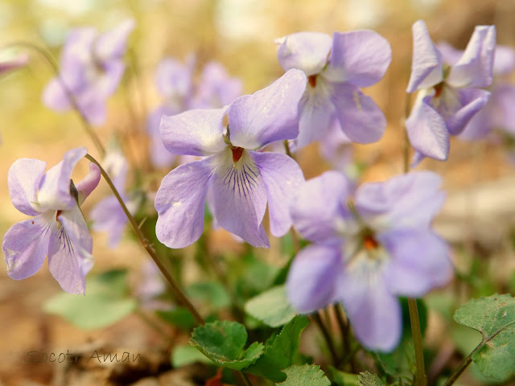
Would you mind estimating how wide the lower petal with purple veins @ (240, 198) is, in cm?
0.7cm.

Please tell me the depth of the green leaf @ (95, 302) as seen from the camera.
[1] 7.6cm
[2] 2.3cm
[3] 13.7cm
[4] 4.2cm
[3] 13.7cm

